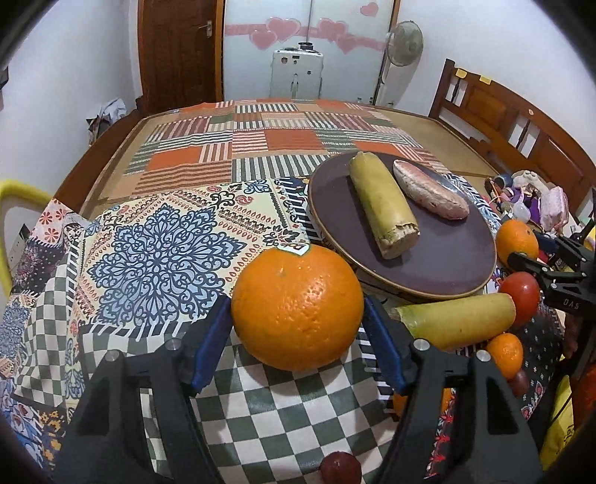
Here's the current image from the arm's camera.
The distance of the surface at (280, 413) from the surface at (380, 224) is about 0.14 m.
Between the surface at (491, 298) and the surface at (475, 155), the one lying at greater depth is the surface at (475, 155).
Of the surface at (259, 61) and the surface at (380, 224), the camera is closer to the surface at (380, 224).
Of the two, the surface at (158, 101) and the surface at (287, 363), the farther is the surface at (158, 101).
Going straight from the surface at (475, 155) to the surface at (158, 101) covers 2.94 m.
